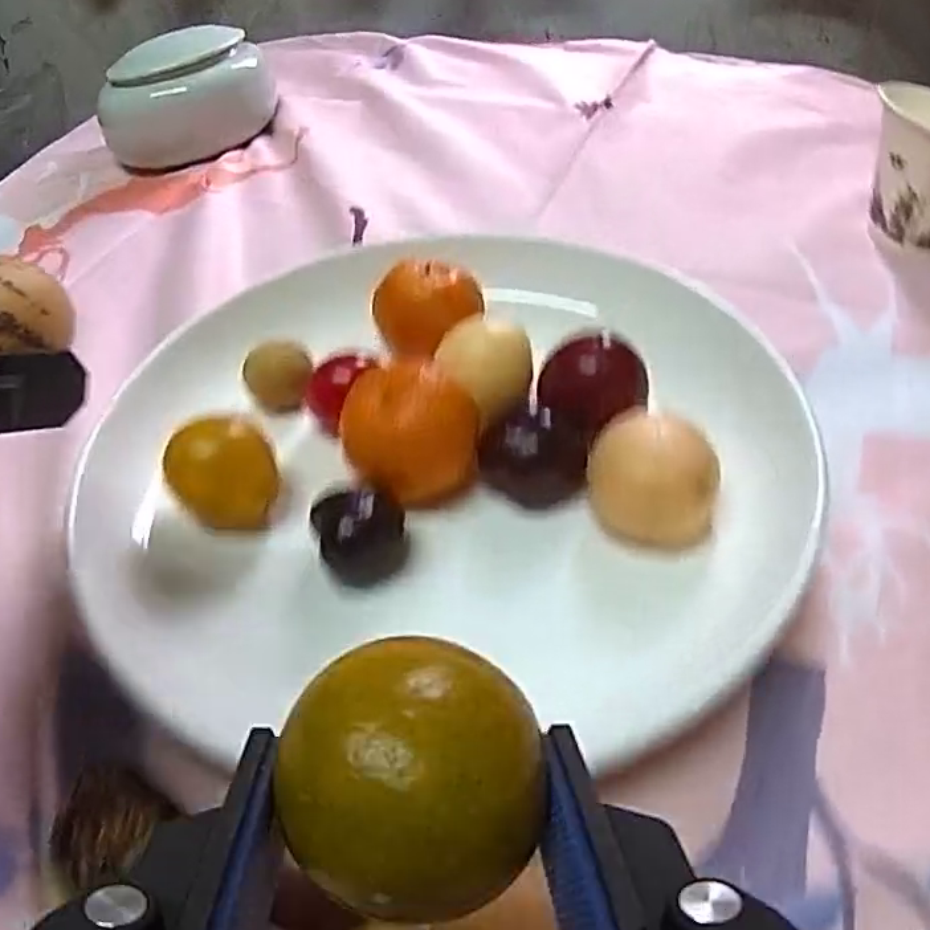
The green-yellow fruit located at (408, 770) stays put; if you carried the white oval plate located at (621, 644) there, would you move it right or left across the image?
Left
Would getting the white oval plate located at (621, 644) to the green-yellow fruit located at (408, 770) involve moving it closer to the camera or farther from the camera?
Closer
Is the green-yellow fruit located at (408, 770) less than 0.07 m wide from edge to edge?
Yes
